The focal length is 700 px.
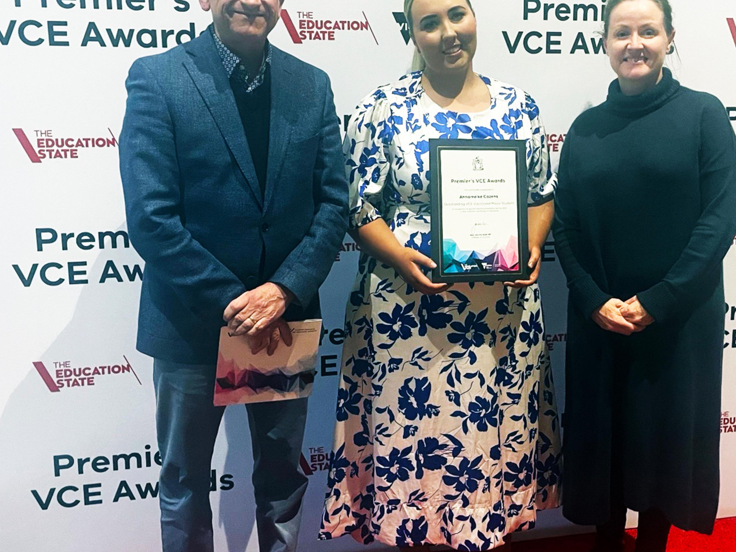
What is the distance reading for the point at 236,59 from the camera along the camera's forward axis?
5.93ft

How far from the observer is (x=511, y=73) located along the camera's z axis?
2317mm

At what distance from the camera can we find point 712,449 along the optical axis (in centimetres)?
204

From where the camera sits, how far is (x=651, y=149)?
6.18ft

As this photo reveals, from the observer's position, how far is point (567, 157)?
6.86 feet

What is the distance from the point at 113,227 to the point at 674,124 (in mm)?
1728

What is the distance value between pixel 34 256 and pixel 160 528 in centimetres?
97

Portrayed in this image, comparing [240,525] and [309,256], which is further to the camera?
[240,525]

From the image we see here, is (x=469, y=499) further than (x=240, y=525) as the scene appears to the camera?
No

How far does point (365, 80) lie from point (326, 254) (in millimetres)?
710

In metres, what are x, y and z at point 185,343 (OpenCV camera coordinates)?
(-0.46, 0.17, 1.87)

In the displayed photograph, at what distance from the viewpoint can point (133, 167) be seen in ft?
5.69

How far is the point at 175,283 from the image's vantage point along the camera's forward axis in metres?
1.77

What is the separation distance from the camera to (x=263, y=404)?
2.01 meters

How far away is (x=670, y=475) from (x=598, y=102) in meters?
1.25

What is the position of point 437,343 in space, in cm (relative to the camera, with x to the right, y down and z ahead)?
(20, 19, 201)

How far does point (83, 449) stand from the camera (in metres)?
2.44

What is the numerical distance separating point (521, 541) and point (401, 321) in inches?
44.5

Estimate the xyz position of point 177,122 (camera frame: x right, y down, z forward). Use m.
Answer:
(-0.46, -0.38, 1.76)

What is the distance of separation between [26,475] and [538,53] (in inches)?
85.6
